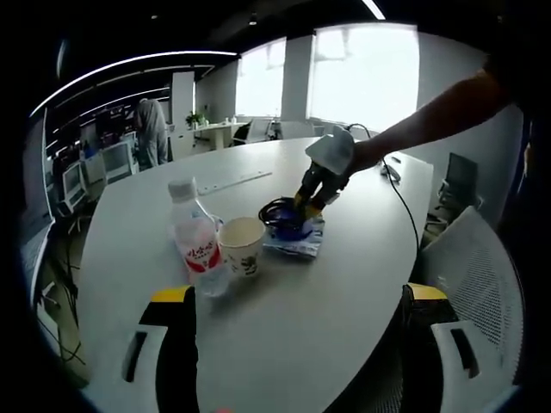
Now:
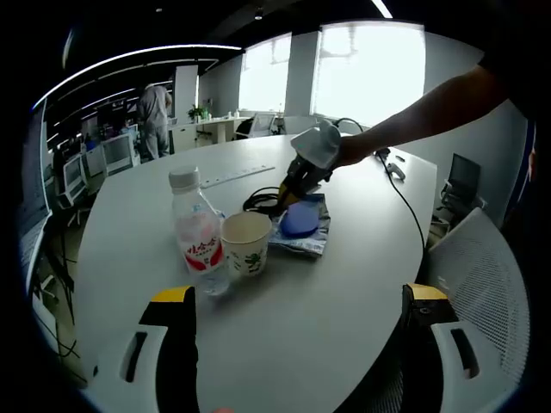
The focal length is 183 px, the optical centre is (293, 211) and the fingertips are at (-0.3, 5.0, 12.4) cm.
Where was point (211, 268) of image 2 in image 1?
[209, 271]
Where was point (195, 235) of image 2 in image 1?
[193, 239]
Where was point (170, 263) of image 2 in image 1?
[170, 267]
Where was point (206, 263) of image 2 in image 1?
[204, 266]
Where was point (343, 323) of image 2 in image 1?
[337, 322]
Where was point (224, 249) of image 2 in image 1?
[221, 252]
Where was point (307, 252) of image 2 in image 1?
[301, 255]
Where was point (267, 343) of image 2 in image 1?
[264, 341]
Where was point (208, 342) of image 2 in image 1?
[208, 341]
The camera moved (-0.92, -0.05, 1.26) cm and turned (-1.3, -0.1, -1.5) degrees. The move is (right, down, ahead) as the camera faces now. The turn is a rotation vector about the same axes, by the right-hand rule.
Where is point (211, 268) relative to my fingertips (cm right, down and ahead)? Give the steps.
Same point in image 1: (209, 271)
Lens distortion: too large to triangulate
Estimated depth ≈ 19.5 cm
Right of the camera ≈ -9.8 cm
Down from the camera ≈ 6.8 cm
Offset = (right, down, depth) - fingertips = (-9.8, 6.8, 19.5) - (-0.3, 5.0, 12.4) = (-9.5, 1.8, 7.1) cm
Would the fingertips close on that exact spot? no
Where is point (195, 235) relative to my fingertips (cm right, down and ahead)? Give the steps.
Same point in image 1: (193, 239)
Lens distortion: too large to triangulate
Estimated depth ≈ 16.5 cm
Right of the camera ≈ -10.0 cm
Down from the camera ≈ 2.4 cm
Offset = (right, down, depth) - fingertips = (-10.0, 2.4, 16.5) - (-0.3, 5.0, 12.4) = (-9.7, -2.6, 4.1) cm
Would the fingertips close on that exact spot? no
